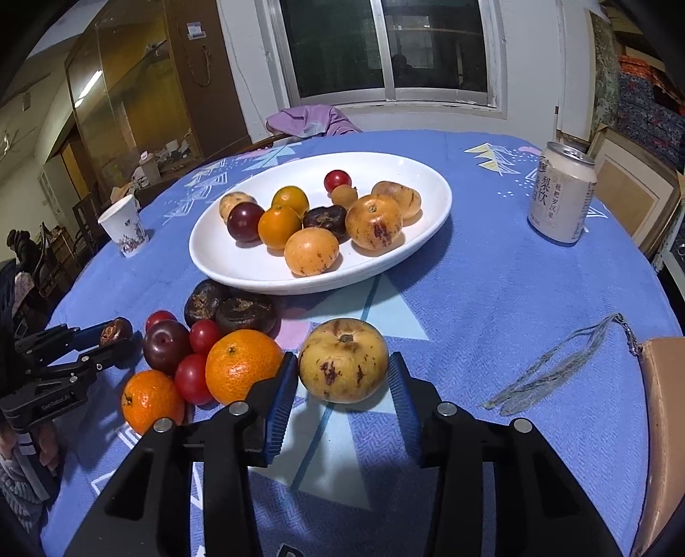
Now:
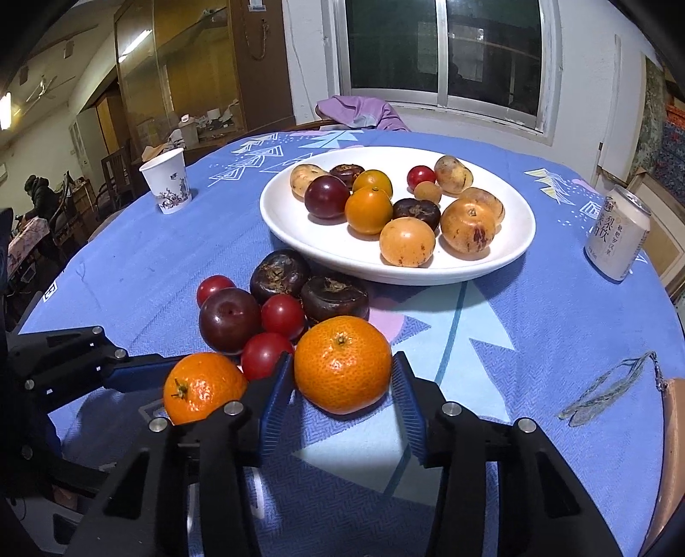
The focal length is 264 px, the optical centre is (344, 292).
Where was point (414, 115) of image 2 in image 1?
[364, 114]
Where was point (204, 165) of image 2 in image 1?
[159, 203]
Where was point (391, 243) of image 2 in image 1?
[290, 256]
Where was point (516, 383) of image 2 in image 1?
[427, 375]
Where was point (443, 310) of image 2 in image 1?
[350, 311]
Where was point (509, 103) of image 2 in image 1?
[459, 85]
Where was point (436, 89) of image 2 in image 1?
[382, 84]
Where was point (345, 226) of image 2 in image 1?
[265, 245]
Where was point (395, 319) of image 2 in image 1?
[303, 326]
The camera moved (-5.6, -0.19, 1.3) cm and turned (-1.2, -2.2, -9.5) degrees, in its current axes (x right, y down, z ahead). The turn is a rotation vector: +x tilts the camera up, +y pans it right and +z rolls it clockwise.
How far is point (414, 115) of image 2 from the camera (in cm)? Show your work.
Match in image 1: (364, 114)
Lens distortion: too large to triangulate
Depth by eye ≈ 107.1 cm
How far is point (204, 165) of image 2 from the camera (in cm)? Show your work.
Match in image 1: (159, 203)
Lens distortion: too large to triangulate
Depth by eye ≈ 45.9 cm
